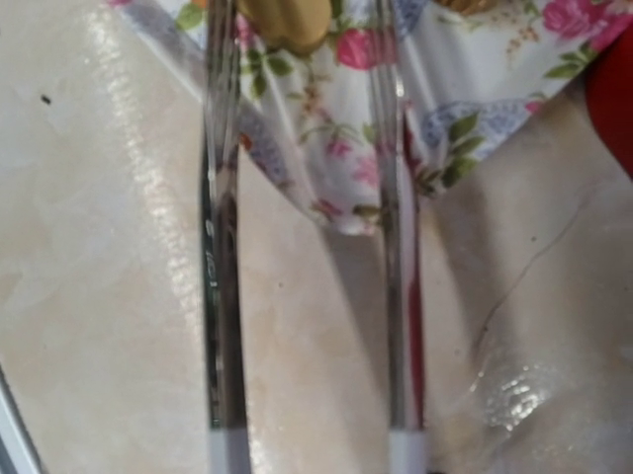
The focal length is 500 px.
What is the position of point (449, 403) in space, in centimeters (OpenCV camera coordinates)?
(4.3, 5.2, 14.9)

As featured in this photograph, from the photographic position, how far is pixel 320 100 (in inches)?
5.59

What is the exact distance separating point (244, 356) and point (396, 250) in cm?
5.6

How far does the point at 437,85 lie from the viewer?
0.140 m

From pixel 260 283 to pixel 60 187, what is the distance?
2.84 inches

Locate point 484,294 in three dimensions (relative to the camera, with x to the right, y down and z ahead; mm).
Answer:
(52, 17, 146)

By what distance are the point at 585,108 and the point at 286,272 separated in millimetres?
104

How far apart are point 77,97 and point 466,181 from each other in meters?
0.124

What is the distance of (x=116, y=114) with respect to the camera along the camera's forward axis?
5.88 inches

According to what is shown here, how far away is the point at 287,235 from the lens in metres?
0.149

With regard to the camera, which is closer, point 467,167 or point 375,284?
point 467,167

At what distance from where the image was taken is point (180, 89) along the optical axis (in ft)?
0.484

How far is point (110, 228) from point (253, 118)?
0.058m

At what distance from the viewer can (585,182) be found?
142 mm

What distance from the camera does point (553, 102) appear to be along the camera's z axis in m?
0.140

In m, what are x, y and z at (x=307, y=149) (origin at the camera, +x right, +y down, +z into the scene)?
(-0.001, -0.025, 0.144)

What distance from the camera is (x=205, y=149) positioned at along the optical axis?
0.148 metres

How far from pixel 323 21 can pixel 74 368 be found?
0.136 m

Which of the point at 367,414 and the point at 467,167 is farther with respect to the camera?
the point at 367,414

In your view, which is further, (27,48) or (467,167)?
(27,48)

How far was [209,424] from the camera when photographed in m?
0.155
